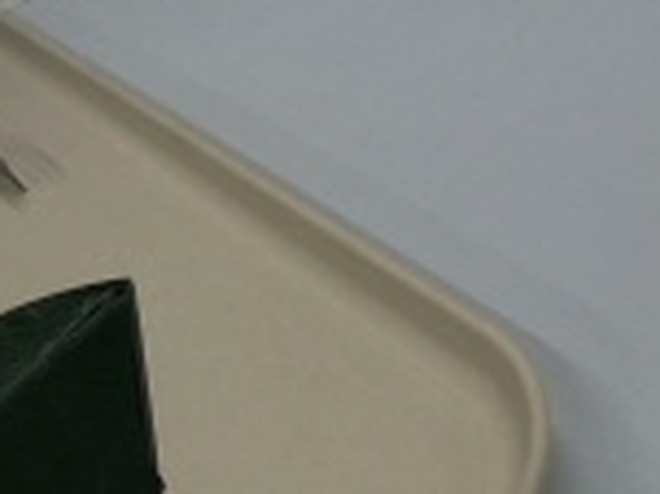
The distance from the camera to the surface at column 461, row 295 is 0.205 metres.
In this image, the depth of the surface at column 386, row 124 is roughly 0.265 metres.
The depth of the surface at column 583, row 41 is 0.267 metres.
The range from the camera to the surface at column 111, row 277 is 0.244 metres.
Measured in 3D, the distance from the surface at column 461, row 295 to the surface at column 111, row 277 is 0.089 metres.
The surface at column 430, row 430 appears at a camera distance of 0.175 metres.
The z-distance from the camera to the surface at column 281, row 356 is 0.203 metres.
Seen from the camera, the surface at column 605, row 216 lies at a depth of 0.209 metres.
